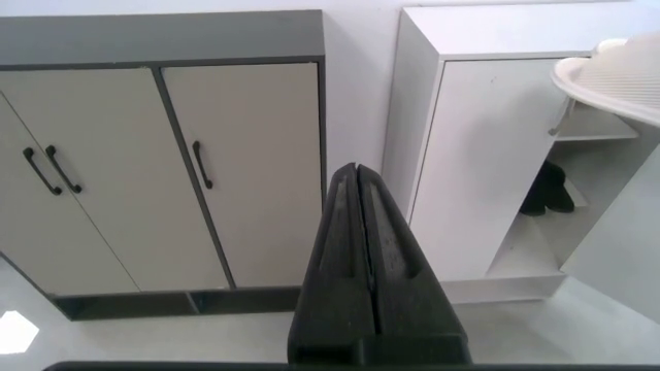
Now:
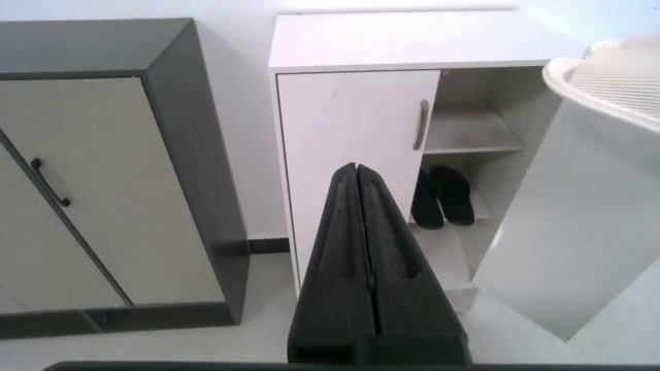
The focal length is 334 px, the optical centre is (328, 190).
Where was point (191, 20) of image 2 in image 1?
[320, 12]
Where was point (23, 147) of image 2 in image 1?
[187, 130]
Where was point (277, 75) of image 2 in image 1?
[446, 62]
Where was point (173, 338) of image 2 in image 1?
[267, 321]
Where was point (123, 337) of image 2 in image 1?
[218, 320]
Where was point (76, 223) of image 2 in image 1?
[211, 206]
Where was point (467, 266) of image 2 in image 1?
[553, 254]
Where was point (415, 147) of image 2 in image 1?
[552, 133]
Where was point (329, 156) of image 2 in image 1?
[469, 141]
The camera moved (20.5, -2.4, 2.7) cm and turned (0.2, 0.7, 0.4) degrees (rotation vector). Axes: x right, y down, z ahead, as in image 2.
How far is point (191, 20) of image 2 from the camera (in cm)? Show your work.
Same point in image 1: (320, 12)
Lens distortion: small
With the camera's turn undone = (320, 12) rotated by (-0.2, -0.7, -0.4) degrees = (315, 13)
Parallax in x = 315 - 191 = 124 px
Pixels from centre = 315 - 328 = -13 px
Depth = (focal length · move right - pixels from centre · move ahead) / parallax = (334 · 20.5 - (-13) · 2.7) / 124 = (6847 - (-35.1)) / 124 = 6882.1 / 124 = 55.5 cm
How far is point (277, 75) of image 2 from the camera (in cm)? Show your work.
Same point in image 1: (446, 62)
Lens distortion: small
With the camera's turn undone = (446, 62) rotated by (-0.2, -0.7, -0.4) degrees = (440, 63)
Parallax in x = 440 - 277 = 163 px
Pixels from centre = 440 - 328 = 112 px
Depth = (focal length · move right - pixels from centre · move ahead) / parallax = (334 · 20.5 - 112 · 2.7) / 163 = (6847 - 302.4) / 163 = 6544.6 / 163 = 40.2 cm
